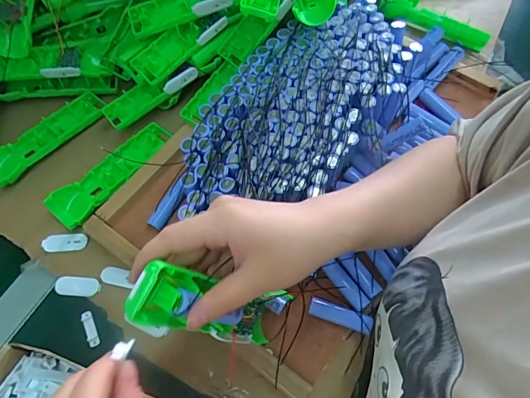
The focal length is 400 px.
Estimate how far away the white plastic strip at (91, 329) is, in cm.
42.0
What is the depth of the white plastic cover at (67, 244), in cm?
45.8
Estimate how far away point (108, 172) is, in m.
0.480
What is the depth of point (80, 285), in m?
0.433
